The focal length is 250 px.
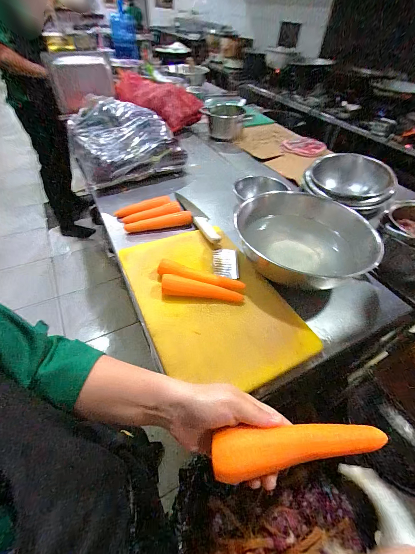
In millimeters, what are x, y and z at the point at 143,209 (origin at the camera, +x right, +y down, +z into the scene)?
(-201, -214, 794)

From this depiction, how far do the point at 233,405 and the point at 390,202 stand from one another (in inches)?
29.68

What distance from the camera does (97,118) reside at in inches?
38.27

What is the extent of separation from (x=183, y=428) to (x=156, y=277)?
0.388m

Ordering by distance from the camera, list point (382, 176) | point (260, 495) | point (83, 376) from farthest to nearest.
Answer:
point (382, 176) > point (260, 495) > point (83, 376)

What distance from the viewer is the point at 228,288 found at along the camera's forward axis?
22.94 inches

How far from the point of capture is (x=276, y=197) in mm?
711

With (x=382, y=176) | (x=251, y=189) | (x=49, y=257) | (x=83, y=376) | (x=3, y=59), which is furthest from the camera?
(x=49, y=257)

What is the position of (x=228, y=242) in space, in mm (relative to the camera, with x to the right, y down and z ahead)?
(64, -107, 767)

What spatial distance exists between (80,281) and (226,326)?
1.638 meters

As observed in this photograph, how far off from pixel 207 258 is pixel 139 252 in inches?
7.23

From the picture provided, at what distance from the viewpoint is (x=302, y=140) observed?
1413 mm

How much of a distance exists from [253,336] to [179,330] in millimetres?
150

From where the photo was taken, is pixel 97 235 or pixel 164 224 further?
pixel 97 235

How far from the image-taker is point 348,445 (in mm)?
236

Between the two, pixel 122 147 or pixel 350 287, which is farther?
pixel 122 147

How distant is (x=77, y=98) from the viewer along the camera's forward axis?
4.019ft

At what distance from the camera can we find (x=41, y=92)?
1441mm

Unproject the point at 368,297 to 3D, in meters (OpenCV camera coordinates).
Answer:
(0.411, 0.051, 0.638)

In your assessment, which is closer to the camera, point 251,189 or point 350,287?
point 350,287

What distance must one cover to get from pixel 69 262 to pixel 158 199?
4.728 feet

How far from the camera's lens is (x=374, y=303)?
628mm

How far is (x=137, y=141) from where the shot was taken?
92.2 cm
